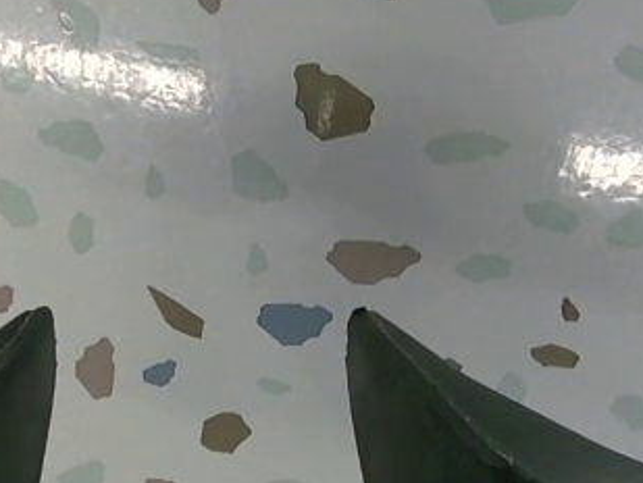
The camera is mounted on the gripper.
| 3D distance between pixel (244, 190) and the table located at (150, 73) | 3 cm |
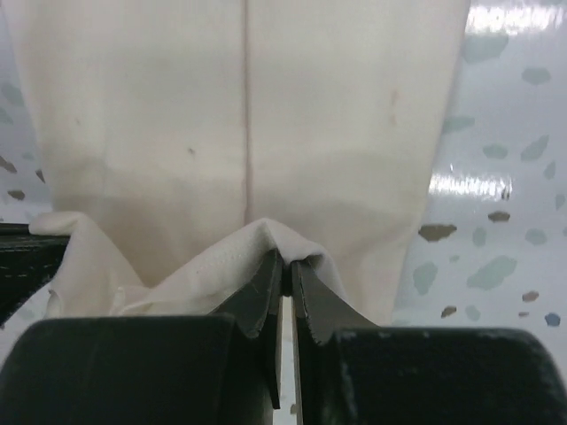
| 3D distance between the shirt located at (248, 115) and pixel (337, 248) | 9 cm |
